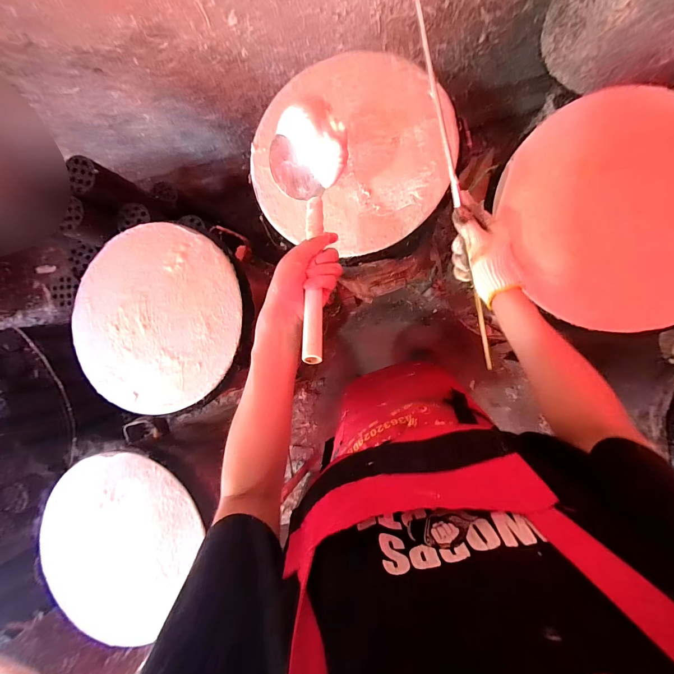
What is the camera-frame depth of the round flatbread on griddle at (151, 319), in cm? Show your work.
Opposite edges: (162, 222), (162, 416)
True size parallel to the image plane: about 38.4 cm
Size in the image = 416 - 222 = 194 px
Focal length: about 320 px
Depth = focal length * true size / size in the image = 320 * 38.4 / 194 = 63.3 cm
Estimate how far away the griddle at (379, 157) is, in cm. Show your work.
Opposite edges: (348, 52), (348, 258)
True size parallel to the image plane: about 37.9 cm
Size in the image = 258 - 52 = 206 px
Depth = focal length * true size / size in the image = 320 * 37.9 / 206 = 58.9 cm
